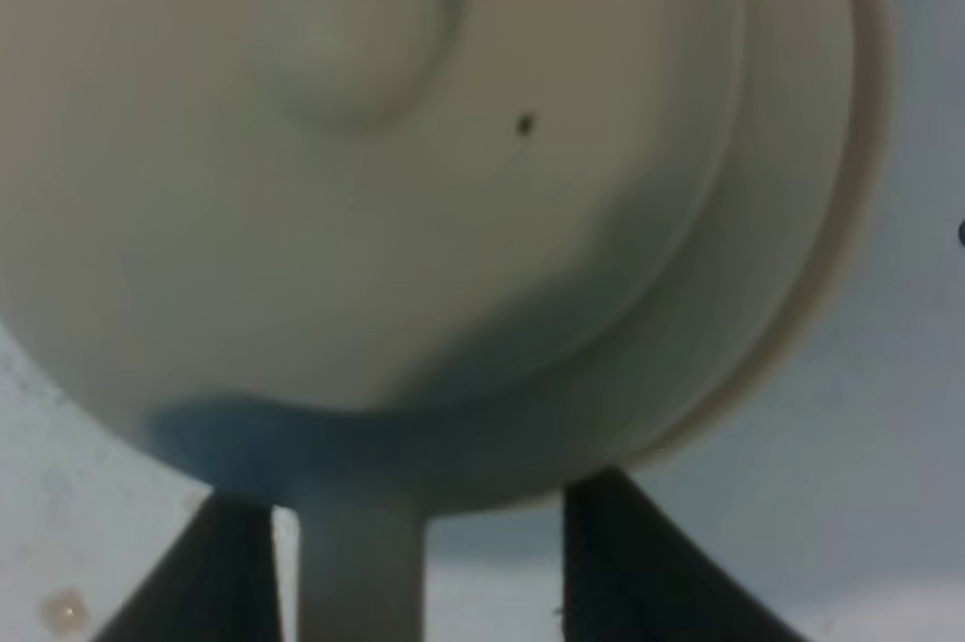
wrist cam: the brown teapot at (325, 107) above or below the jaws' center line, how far Up by 0.040 m
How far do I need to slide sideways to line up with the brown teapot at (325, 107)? Left by 0.006 m
